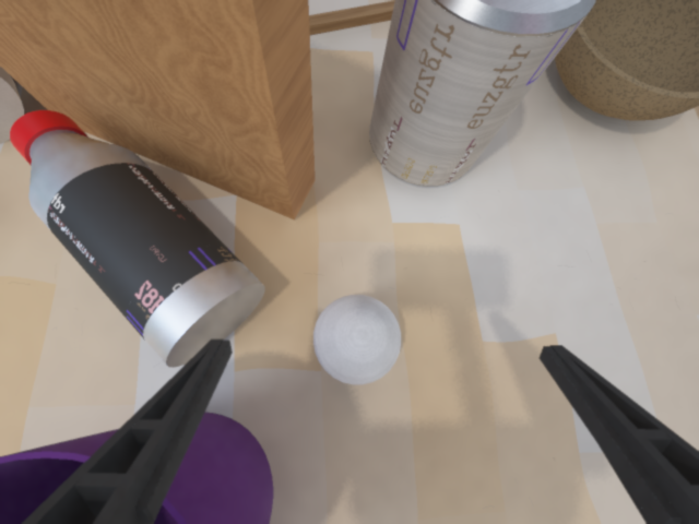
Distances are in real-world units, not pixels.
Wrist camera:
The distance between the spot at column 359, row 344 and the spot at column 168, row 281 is 8.2 cm.
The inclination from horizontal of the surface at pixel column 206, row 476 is 87 deg.
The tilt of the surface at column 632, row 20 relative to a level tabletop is 57 deg.
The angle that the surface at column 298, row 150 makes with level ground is 90 deg.
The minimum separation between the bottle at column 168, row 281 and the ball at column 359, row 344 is 3.1 cm.
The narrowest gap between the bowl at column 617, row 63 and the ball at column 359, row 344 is 19.7 cm.
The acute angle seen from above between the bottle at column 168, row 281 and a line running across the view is 44 deg.
